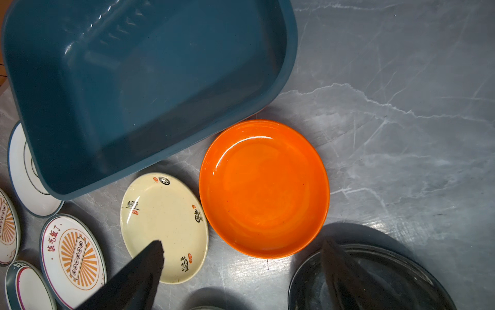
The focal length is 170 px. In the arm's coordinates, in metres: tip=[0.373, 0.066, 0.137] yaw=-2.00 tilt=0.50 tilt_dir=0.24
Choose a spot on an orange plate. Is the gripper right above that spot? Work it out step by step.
Orange plate: pixel (263, 188)
Spot straight below the gripper: (272, 186)
Error right in the image: about -0.011 m
Error up in the image: about -0.003 m
Image right, in the arm's axes = (cos(yaw), sin(yaw)) = (cos(-2.00), sin(-2.00)) = (-0.416, -0.909)
Image up, in the arm's axes = (-sin(yaw), cos(yaw)) = (0.909, -0.416)
Move = error right * image right + error up * image up = -0.011 * (-0.416, -0.909) + (-0.003) * (0.909, -0.416) = (0.002, 0.011) m
Goal = tip + move = (0.373, 0.066) + (0.002, 0.011) = (0.375, 0.077) m
Distance to move = sqrt(0.002^2 + 0.011^2) = 0.011 m
Lined up (within 0.02 m)? 0.011 < 0.02, so yes
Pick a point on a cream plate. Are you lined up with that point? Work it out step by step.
Cream plate: pixel (163, 228)
Spot straight below the gripper: (272, 186)
Error right in the image: about -0.167 m
Error up in the image: about -0.074 m
Image right, in the arm's axes = (cos(yaw), sin(yaw)) = (cos(-2.00), sin(-2.00)) = (-0.416, -0.909)
Image up, in the arm's axes = (-sin(yaw), cos(yaw)) = (0.909, -0.416)
Move = error right * image right + error up * image up = -0.167 * (-0.416, -0.909) + (-0.074) * (0.909, -0.416) = (0.002, 0.183) m
Goal = tip + move = (0.373, 0.066) + (0.002, 0.183) = (0.375, 0.249) m
Distance to move = sqrt(0.002^2 + 0.183^2) = 0.183 m
Lined up (within 0.02 m)? 0.183 >= 0.02, so no
